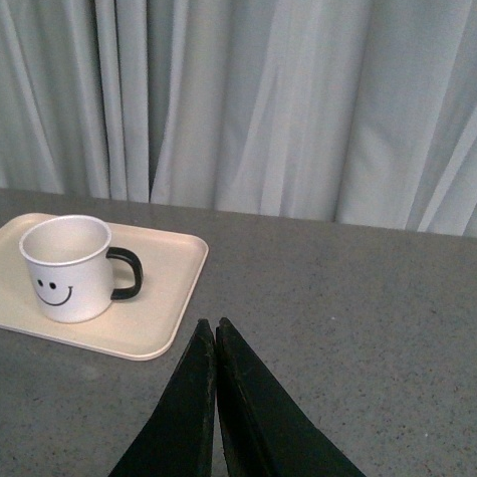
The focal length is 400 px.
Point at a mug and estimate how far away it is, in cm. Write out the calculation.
Location: (66, 250)
Endpoints: (66, 216), (100, 313)
Apparent span = sqrt((100 - 66)^2 + (313 - 216)^2) = 103 px
True span: about 11.6 cm
Distance = focal length * true span / apparent span = 400 * 11.6 / 103 = 45.0 cm
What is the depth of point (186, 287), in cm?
48.8
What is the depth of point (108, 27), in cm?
53.0
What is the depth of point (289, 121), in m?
0.542
